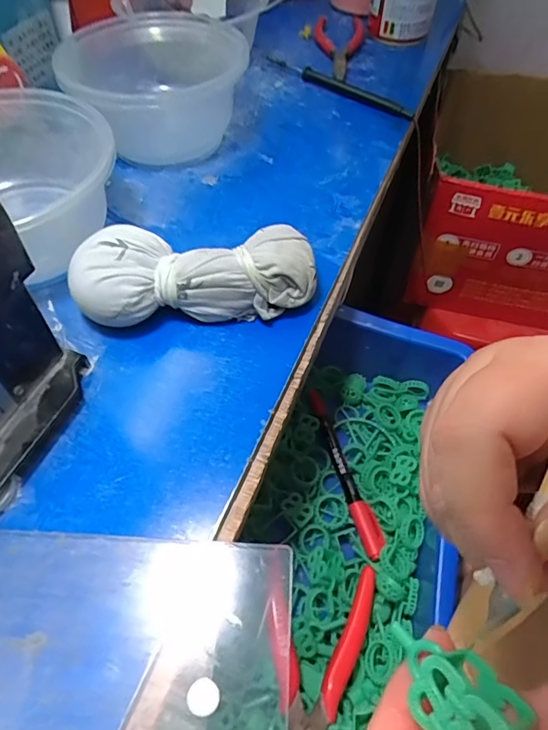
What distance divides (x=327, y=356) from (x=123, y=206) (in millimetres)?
198

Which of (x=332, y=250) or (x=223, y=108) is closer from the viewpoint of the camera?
(x=332, y=250)

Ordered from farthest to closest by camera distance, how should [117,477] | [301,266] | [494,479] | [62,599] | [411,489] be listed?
1. [411,489]
2. [301,266]
3. [117,477]
4. [62,599]
5. [494,479]

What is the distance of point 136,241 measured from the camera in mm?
273

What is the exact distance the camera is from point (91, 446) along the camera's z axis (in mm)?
248

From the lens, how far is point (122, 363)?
0.28m

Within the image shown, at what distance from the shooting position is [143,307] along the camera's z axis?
27.0cm

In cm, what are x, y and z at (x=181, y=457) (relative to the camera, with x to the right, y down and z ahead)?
(-4.6, 4.6, 24.5)

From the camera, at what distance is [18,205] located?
1.091ft

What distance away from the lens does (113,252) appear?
0.872ft

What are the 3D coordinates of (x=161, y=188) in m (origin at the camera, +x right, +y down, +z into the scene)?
(-0.083, -0.130, 0.365)

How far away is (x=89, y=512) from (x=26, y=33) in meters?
0.34

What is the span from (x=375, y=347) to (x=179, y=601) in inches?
9.86

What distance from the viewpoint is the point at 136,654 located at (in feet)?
0.64

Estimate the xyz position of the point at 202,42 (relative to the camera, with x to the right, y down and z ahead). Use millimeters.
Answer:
(-55, -246, 376)

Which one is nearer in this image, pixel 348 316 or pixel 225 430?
pixel 225 430

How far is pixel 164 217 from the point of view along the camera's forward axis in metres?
0.35

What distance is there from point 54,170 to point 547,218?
473 millimetres

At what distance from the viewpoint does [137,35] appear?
0.37 meters

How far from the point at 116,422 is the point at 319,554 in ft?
0.57

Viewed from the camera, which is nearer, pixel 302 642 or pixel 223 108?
pixel 302 642

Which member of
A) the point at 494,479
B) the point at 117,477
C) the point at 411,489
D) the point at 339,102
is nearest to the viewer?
the point at 494,479

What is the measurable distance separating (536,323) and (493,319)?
55mm
